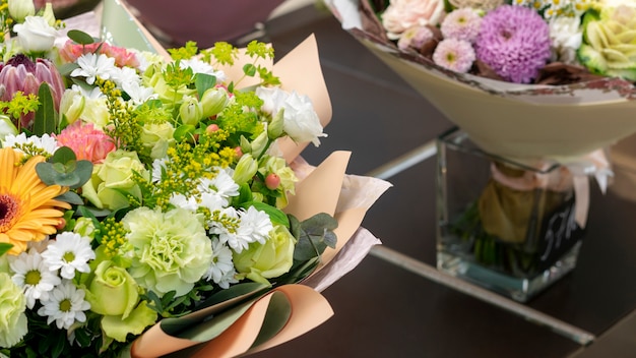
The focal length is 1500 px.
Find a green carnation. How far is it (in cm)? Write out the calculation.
Pixel: (168, 249)
Edge pixels: (137, 209), (193, 286)
Size in pixels = √((193 - 137)² + (286 - 209)²) = 95 px
Physical size ≈ 7.1 cm
Distance = focal length · physical size / size in pixels = 1500 · 7.1 / 95 = 112.1 cm
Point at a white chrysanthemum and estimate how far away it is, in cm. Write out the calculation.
Pixel: (33, 276)
Edge pixels: (20, 253), (46, 299)
Size in pixels = √((46 - 20)² + (299 - 253)²) = 53 px
Physical size ≈ 3.8 cm
Distance = focal length · physical size / size in pixels = 1500 · 3.8 / 53 = 107.5 cm
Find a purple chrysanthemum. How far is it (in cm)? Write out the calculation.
Pixel: (513, 43)
Edge pixels: (495, 9), (533, 77)
Size in pixels = √((533 - 495)² + (77 - 9)²) = 78 px
Physical size ≈ 8.6 cm
Distance = focal length · physical size / size in pixels = 1500 · 8.6 / 78 = 165.4 cm
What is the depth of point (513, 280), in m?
1.811
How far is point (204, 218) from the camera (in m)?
1.132
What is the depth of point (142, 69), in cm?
130.6
